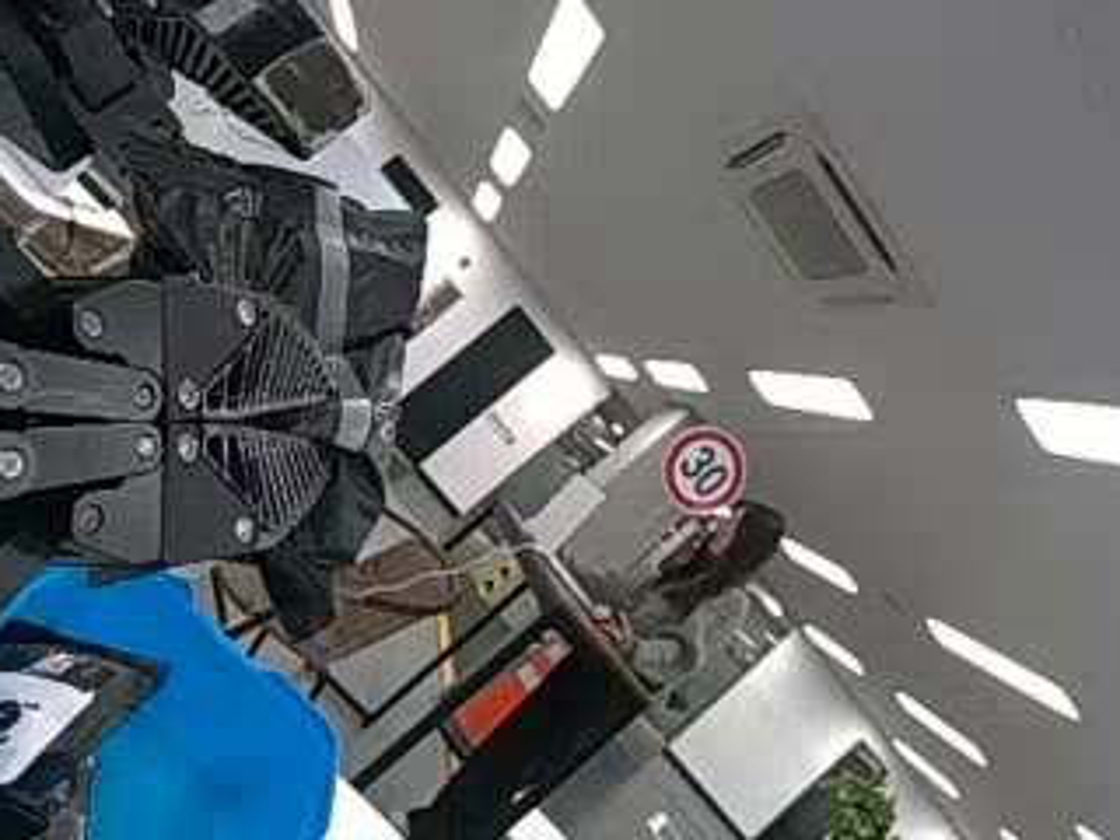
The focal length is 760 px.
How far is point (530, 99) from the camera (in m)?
4.812
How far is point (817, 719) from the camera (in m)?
7.865
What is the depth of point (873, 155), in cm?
272.7
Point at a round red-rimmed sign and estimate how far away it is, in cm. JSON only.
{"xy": [705, 467], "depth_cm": 400.9}
